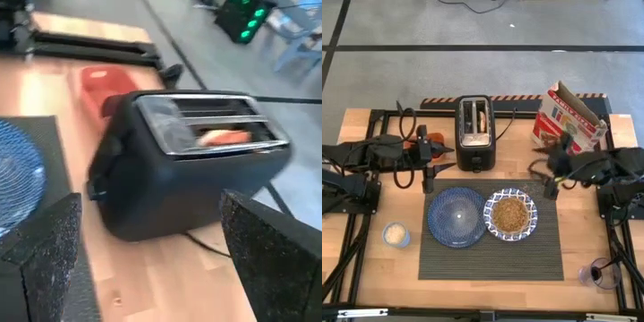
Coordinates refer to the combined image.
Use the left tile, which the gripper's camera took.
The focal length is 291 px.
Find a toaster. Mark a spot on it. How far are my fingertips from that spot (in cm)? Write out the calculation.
Where the fingertips would meet: pixel (148, 208), depth ≈ 10.9 cm
Toaster: pixel (192, 170), depth ≈ 30.5 cm
Ahead = object depth - fingertip depth = 30.5 - 10.9 = 19.6 cm
Right of the fingertips ≈ 6.5 cm
Down from the fingertips ≈ -0.7 cm
Total distance = √(ahead² + right² + down²) = √(19.6² + 6.5² + (-0.7)²) = 20.7 cm
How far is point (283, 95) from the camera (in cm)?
270.4
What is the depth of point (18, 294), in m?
0.057
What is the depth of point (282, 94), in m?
2.698
